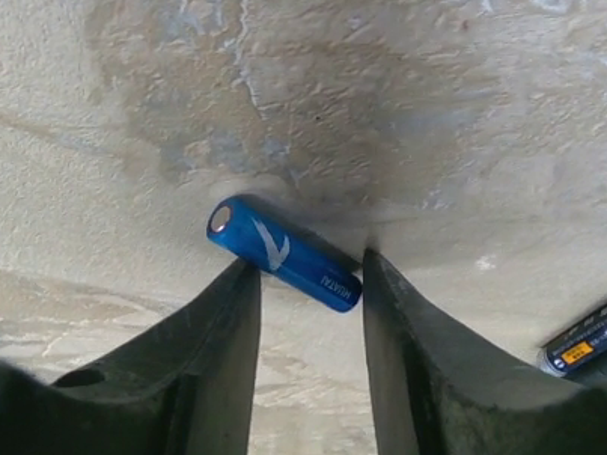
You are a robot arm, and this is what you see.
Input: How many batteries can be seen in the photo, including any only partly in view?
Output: Two batteries
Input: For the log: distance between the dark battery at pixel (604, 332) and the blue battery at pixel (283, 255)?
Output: Close to 9.6 centimeters.
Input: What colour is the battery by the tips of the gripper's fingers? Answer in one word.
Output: Blue
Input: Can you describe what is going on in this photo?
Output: A gripper with two black fingers reaches down towards a blue battery lying on a worn, pale surface with brownish stains. Another battery, dark with an orange patch on it, is partly in view at the lower right edge.
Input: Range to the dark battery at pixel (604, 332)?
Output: Maybe 16.5 centimeters.
